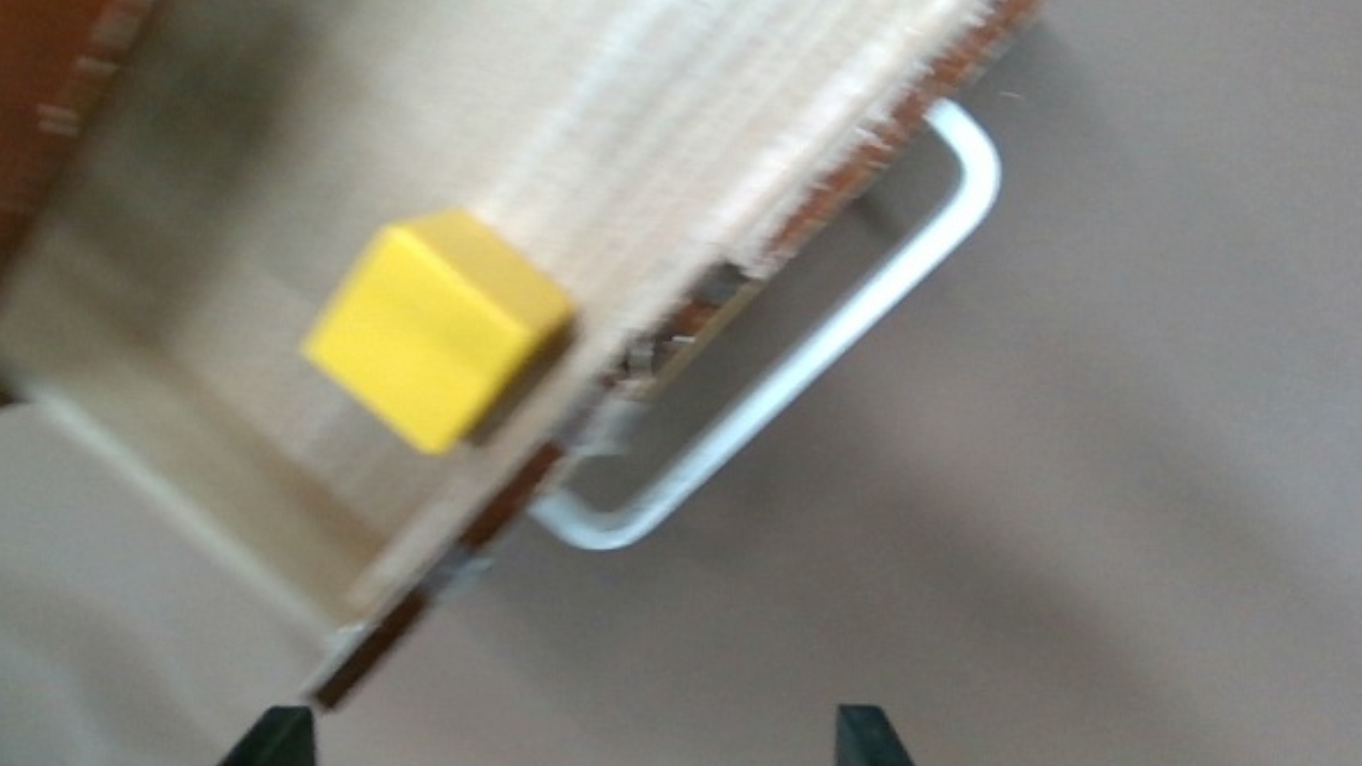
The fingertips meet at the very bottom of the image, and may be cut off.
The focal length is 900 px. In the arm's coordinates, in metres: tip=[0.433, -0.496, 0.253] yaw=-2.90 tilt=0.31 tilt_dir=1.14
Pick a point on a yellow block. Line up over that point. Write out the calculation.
Yellow block: at (442, 328)
Spot straight below the gripper: (718, 344)
Error right in the picture: about -0.059 m
Error up in the picture: about 0.050 m
Picture right, in the arm's axes = (cos(yaw), sin(yaw)) = (cos(-2.90), sin(-2.90)) = (-0.971, -0.239)
Picture up, in the arm's axes = (-sin(yaw), cos(yaw)) = (0.239, -0.971)
Move = error right * picture right + error up * picture up = -0.059 * (-0.971, -0.239) + 0.050 * (0.239, -0.971) = (0.069, -0.034) m
New position = tip + move = (0.433, -0.496) + (0.069, -0.034) = (0.502, -0.530) m
Length of the move = sqrt(0.069^2 + (-0.034)^2) = 0.077 m
Lined up before moving (within 0.02 m)? 0.077 >= 0.02, so no
